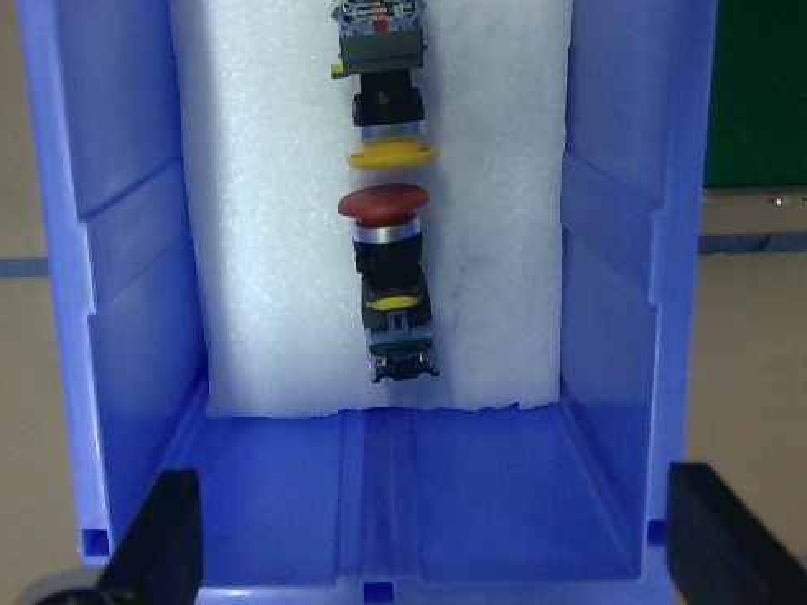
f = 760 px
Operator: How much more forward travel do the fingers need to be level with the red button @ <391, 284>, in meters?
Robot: 0.156
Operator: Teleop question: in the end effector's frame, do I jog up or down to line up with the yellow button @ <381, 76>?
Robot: up
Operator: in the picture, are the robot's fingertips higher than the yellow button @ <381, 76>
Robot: no
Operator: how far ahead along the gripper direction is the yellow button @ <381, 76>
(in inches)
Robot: 6.1
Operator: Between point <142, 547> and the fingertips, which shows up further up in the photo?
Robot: the fingertips
